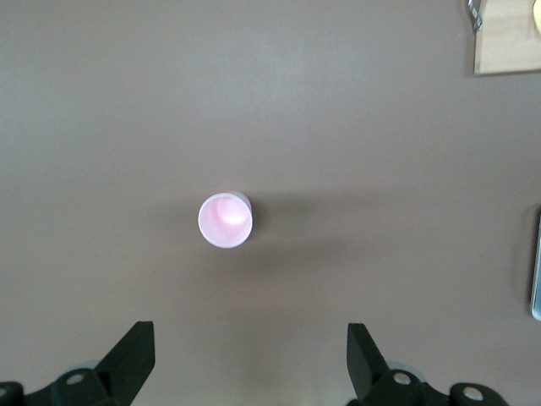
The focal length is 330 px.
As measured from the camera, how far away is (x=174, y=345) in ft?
1.940

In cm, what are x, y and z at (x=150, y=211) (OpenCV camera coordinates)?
(-20.0, 0.7, 53.6)

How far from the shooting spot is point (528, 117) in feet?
1.617

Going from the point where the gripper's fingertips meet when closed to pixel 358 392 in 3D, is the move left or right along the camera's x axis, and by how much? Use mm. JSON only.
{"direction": "right", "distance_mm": 45}

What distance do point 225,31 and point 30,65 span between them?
0.299 metres

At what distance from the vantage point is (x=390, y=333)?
57.8cm

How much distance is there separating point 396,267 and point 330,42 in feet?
1.220

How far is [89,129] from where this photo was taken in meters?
0.508

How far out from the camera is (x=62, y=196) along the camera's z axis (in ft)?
1.746

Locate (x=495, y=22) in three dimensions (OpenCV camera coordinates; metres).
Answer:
(0.313, -0.259, 0.458)

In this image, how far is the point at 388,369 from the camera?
0.116m

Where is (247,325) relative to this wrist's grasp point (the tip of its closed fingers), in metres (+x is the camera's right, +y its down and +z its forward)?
(-0.036, 0.148, 0.415)

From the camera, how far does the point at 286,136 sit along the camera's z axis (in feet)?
1.659

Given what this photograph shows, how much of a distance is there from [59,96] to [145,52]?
0.152 meters

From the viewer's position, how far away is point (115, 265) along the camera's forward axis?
0.558 meters

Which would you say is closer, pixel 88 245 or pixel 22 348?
pixel 88 245

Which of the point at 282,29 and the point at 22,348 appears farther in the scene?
the point at 22,348

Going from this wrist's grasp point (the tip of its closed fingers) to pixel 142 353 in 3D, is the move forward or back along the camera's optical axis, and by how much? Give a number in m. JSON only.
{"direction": "back", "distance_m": 0.028}

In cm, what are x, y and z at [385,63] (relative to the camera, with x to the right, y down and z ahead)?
(16.5, -21.0, 47.9)

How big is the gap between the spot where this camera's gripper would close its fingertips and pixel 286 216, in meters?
0.374

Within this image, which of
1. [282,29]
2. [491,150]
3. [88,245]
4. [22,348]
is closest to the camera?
[282,29]

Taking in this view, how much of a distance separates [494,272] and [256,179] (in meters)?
0.430

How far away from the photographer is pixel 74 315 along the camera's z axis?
581 millimetres

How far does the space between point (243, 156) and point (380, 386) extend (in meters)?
0.441

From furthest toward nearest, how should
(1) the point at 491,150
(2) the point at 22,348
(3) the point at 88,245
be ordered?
(2) the point at 22,348, (3) the point at 88,245, (1) the point at 491,150

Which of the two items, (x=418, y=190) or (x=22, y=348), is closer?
(x=418, y=190)

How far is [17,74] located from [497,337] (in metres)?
0.899
